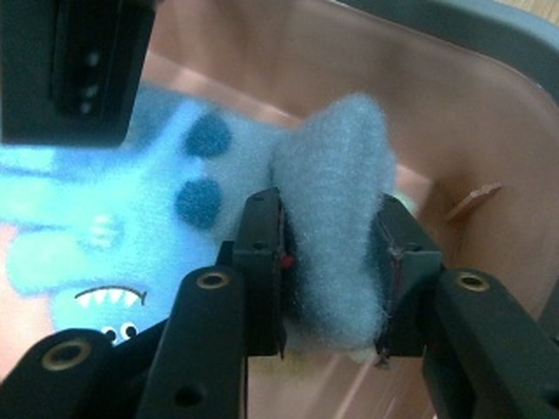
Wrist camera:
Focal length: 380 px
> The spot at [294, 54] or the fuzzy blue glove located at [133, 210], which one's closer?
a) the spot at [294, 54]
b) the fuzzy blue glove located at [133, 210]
b)
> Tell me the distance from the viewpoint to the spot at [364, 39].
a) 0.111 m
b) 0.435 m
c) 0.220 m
a)
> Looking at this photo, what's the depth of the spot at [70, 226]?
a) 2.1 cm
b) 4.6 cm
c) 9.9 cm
c)
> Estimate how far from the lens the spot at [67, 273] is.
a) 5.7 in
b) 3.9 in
b)
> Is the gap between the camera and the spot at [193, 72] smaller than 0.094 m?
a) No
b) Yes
a)
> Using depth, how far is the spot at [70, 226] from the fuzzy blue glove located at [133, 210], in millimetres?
17 mm
